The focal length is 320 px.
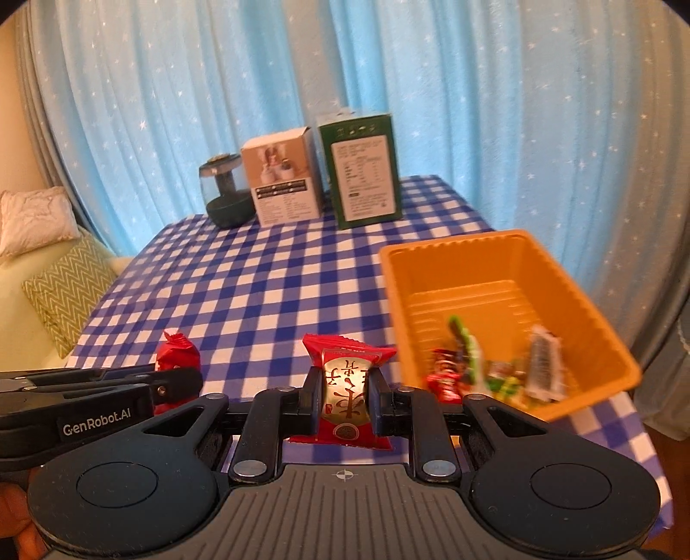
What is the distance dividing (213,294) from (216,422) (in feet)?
1.546

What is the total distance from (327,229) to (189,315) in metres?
0.304

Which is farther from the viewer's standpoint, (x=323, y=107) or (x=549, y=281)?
(x=323, y=107)

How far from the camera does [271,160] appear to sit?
1.957 feet

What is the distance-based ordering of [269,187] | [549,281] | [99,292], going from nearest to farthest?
[549,281] → [269,187] → [99,292]

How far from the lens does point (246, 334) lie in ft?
1.380

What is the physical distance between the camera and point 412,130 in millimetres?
738

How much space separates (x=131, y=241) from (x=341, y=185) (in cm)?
122.2

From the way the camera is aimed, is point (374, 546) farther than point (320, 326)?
No

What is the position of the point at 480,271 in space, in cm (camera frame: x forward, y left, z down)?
(41.1, -18.5, -3.7)

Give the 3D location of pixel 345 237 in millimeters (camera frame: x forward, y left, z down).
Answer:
(574, -2, -109)

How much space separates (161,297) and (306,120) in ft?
1.824

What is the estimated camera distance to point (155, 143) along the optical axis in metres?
0.908

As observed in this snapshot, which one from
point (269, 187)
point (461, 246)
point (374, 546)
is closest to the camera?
point (374, 546)

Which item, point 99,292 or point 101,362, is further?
point 99,292

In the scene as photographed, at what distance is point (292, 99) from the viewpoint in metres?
0.819

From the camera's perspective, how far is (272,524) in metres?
0.042

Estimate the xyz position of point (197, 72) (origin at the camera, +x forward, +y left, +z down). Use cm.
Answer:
(73.0, 44.7, -68.9)

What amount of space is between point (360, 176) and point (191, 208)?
810mm

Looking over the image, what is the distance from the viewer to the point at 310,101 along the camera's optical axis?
69.4 cm

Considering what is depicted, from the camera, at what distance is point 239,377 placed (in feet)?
1.189

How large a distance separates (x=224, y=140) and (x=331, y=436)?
0.997 m

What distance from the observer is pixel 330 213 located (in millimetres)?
682
